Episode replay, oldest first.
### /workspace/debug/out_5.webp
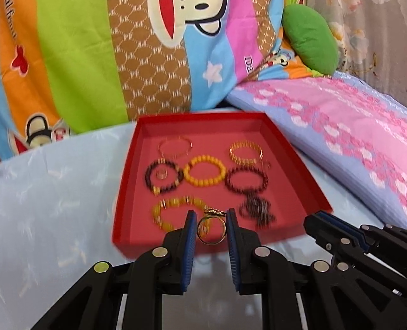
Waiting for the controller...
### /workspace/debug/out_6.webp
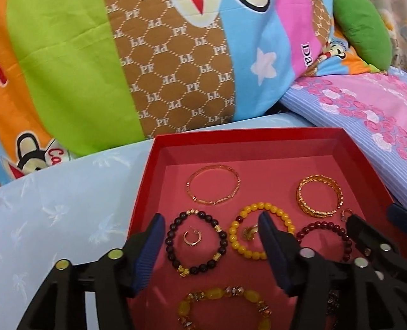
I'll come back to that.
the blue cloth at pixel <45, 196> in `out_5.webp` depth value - 24.7 centimetres
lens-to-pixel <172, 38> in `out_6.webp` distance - 20.0 centimetres
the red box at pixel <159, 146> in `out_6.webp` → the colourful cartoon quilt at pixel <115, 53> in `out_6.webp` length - 13.2 centimetres
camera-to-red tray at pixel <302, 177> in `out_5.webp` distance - 24.7 centimetres
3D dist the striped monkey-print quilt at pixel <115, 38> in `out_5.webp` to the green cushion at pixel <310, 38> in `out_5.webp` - 70.0 centimetres
